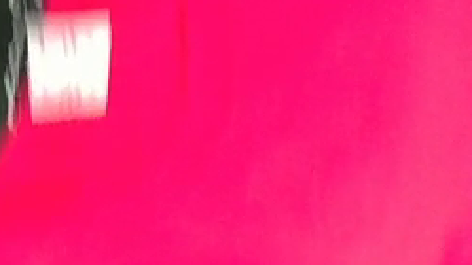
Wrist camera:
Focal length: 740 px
Q: Does the red cloth located at <448, 27> appear somewhere other than right of the photo's centre? Answer in JSON.
A: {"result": "no"}
Q: Cropping away the half of the image with the part of the red cloth located at <448, 27>, which half would be kept, right or left? Answer in JSON.
A: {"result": "left"}
